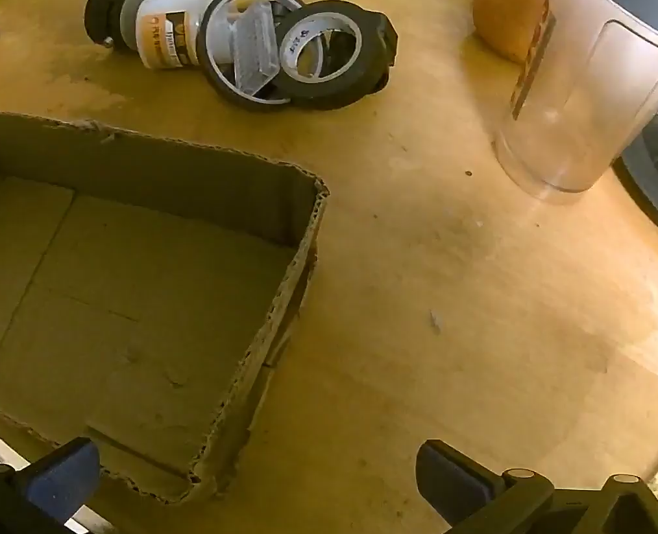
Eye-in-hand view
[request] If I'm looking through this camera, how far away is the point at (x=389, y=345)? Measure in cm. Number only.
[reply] 24.8
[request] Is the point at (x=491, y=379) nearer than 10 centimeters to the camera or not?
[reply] No.
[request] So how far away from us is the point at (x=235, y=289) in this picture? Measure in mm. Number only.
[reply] 250
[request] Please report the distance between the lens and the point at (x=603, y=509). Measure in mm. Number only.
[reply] 70
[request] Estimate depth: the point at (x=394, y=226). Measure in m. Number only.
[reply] 0.277
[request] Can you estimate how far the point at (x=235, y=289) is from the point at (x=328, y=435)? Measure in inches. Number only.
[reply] 3.5
